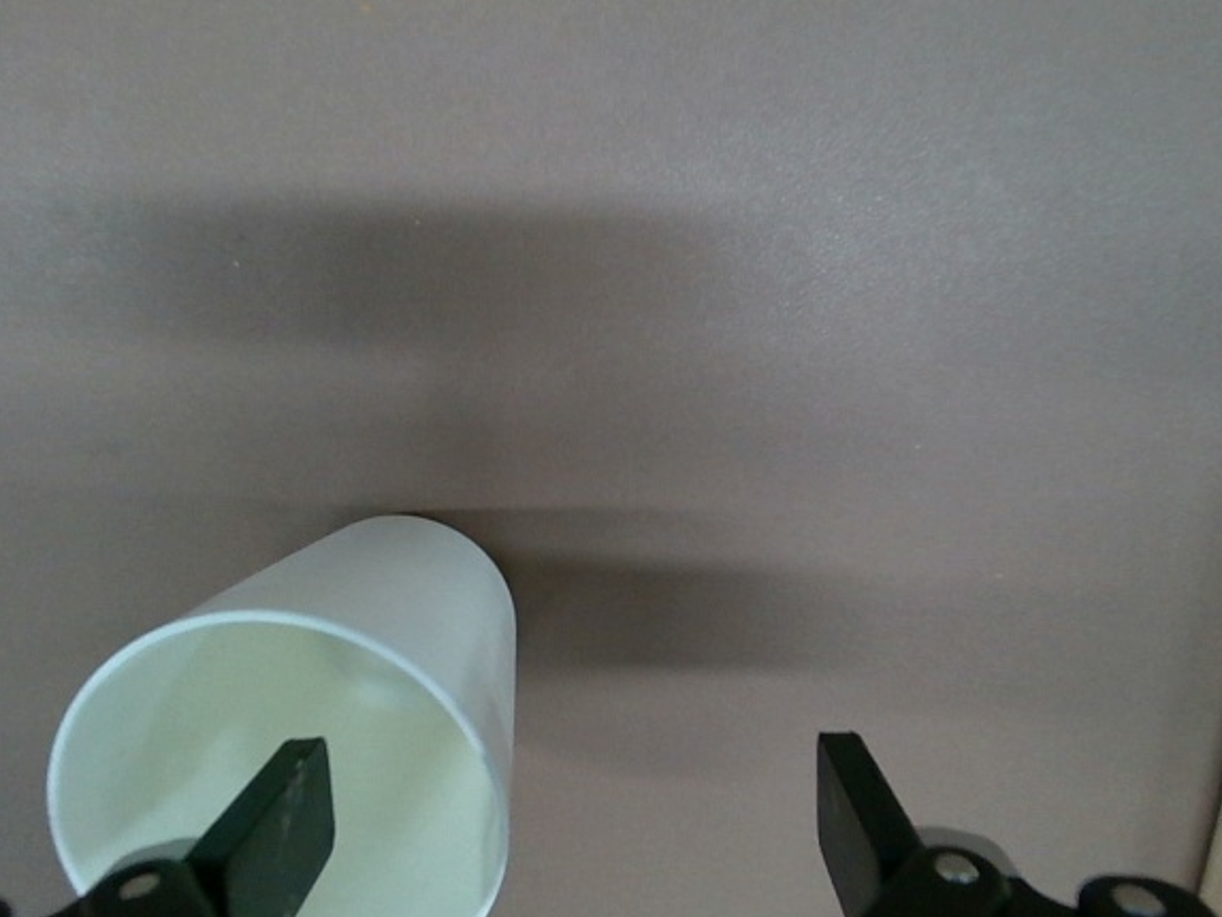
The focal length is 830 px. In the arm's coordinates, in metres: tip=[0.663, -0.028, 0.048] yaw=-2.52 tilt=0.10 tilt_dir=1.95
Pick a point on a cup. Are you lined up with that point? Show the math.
Cup: at (397, 783)
Going straight down, the gripper lands at: (588, 640)
Error right in the picture: about -0.044 m
Error up in the picture: about -0.023 m
Picture right, in the arm's axes = (cos(yaw), sin(yaw)) = (cos(-2.52), sin(-2.52)) = (-0.813, -0.582)
Picture up, in the arm's axes = (-sin(yaw), cos(yaw)) = (0.582, -0.813)
Move = error right * picture right + error up * picture up = -0.044 * (-0.813, -0.582) + (-0.023) * (0.582, -0.813) = (0.022, 0.044) m
Goal = tip + move = (0.663, -0.028) + (0.022, 0.044) = (0.685, 0.016) m
Length of the move = sqrt(0.022^2 + 0.044^2) = 0.049 m
Lined up (within 0.02 m)? 0.049 >= 0.02, so no
